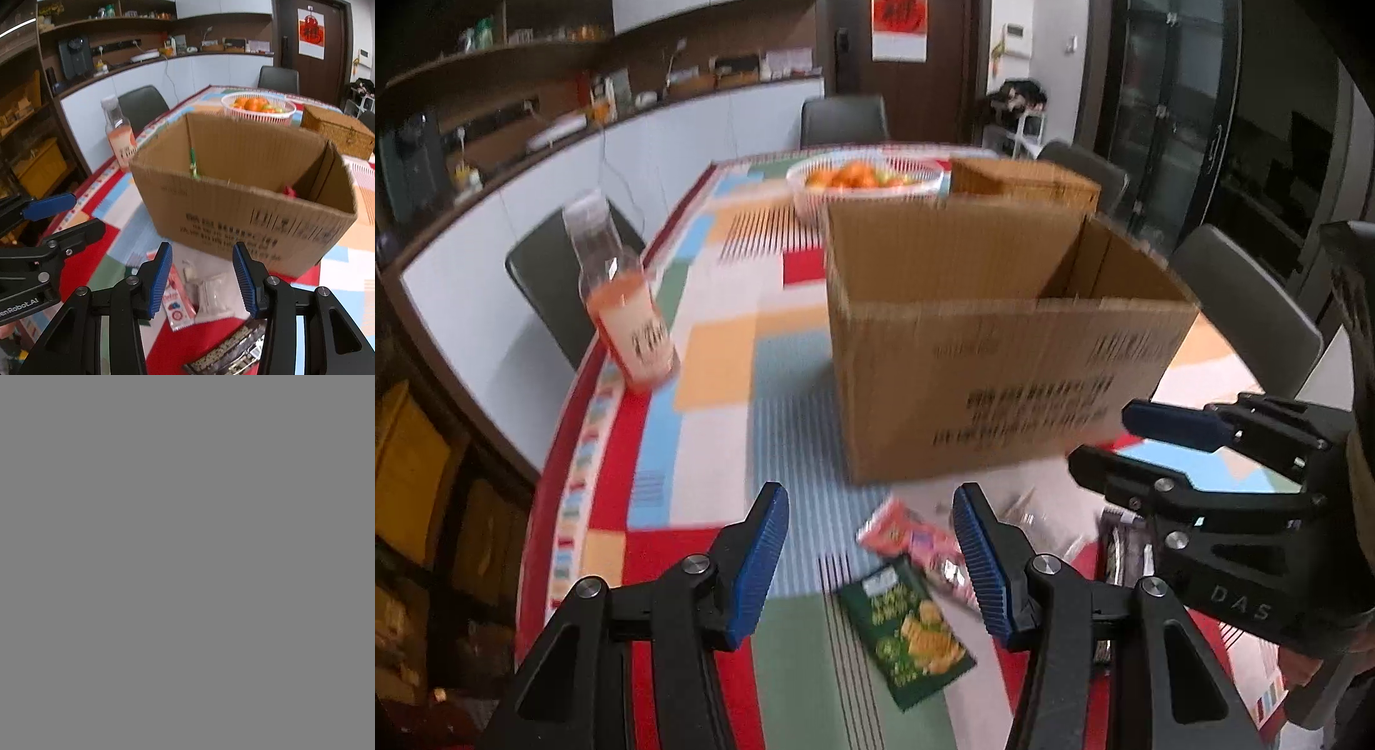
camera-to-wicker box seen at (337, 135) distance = 14.1 inches
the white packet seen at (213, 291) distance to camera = 7.4 inches
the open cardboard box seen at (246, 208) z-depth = 5.7 inches
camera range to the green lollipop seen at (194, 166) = 12.8 inches
